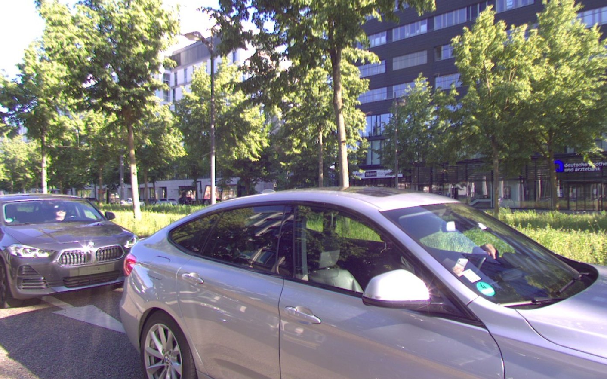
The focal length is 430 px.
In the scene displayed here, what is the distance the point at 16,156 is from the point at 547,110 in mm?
69574

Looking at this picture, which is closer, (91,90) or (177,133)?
(91,90)

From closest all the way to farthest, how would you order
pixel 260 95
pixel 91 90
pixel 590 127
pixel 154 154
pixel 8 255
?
1. pixel 8 255
2. pixel 260 95
3. pixel 91 90
4. pixel 590 127
5. pixel 154 154

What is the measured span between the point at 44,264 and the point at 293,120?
23004 mm

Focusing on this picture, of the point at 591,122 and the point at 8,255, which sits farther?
the point at 591,122

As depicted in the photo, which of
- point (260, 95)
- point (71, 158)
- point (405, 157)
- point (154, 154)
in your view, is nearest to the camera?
point (260, 95)

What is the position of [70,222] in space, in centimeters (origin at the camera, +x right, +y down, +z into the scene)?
(-422, 58, 784)

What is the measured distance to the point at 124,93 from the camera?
16101 mm

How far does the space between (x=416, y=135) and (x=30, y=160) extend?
5066 cm

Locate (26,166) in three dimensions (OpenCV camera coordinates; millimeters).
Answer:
(-36788, -2957, 57401)

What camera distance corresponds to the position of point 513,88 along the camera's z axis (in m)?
17.1

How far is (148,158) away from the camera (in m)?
36.7

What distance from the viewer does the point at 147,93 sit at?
15662 mm

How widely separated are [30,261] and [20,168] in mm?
69770

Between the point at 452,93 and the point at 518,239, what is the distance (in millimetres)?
16916

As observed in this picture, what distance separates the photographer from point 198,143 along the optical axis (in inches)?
1309

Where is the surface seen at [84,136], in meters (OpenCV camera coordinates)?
(-21.79, -5.14, 42.87)

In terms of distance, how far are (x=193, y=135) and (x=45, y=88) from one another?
1084 cm

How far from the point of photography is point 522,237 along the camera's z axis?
8.98 feet

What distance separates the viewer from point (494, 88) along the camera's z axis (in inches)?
717

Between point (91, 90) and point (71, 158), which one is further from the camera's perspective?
point (71, 158)

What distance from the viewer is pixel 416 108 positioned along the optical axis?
32.6 metres

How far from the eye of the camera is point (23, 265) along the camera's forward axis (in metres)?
5.33
